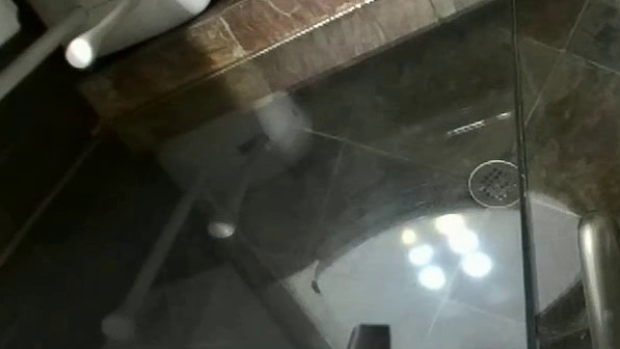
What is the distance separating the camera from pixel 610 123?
4.190 ft

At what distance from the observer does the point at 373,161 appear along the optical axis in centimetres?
137.6

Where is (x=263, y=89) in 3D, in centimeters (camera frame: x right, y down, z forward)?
(-6.9, -13.2, 126.6)

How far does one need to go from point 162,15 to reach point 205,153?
227 millimetres

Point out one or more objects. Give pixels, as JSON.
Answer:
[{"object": "glass panel", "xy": [399, 159]}]

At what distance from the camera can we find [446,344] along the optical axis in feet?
4.11

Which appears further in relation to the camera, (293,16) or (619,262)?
(293,16)

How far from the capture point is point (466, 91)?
1.26 meters

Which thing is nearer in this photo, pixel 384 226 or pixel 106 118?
pixel 384 226

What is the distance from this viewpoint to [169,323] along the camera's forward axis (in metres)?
1.12

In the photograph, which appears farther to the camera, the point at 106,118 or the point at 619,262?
the point at 106,118

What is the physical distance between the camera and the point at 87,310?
1110 mm

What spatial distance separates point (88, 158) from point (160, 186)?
12.7 cm

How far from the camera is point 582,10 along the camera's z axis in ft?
3.91

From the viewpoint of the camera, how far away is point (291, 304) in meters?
1.25

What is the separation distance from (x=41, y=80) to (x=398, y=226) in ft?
1.91

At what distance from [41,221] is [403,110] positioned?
57.3 centimetres

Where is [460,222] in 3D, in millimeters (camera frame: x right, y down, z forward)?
(223, 71, 1117)
